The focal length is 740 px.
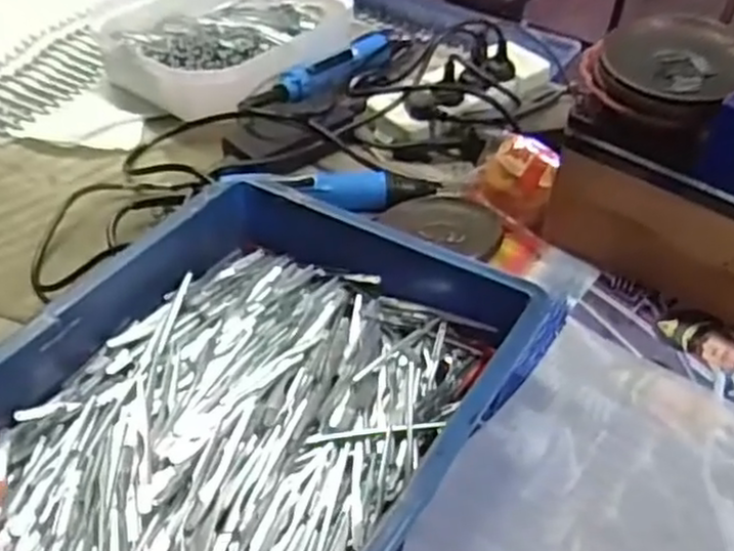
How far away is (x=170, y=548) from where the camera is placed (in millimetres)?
420

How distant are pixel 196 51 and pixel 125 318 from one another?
16.42 inches

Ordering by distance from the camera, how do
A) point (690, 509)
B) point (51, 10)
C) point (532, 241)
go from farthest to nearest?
point (51, 10) → point (532, 241) → point (690, 509)

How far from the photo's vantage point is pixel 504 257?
0.695 m

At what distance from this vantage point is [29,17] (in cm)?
102.6

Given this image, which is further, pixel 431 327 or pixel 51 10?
pixel 51 10

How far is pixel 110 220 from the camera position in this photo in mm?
686

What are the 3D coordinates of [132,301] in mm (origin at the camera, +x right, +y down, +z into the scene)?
(-174, 23, 565)

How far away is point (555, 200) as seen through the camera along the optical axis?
0.693 metres

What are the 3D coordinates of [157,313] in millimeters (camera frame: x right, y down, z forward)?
(-160, 33, 576)

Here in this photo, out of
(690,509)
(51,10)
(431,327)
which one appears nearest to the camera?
(690,509)

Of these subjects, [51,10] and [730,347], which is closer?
[730,347]

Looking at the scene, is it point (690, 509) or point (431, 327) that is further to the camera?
point (431, 327)

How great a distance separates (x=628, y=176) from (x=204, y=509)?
0.445m

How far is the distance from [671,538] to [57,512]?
15.48 inches

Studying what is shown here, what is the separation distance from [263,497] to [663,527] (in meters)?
0.269

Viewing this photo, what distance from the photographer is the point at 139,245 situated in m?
0.568

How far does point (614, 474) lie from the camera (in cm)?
50.8

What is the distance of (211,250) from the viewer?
2.080ft

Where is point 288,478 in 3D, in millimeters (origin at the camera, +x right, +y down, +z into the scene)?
(-50, 132, 462)

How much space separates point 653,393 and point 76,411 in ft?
1.402

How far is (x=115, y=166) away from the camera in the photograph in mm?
784

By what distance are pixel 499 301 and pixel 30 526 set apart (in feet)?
1.158
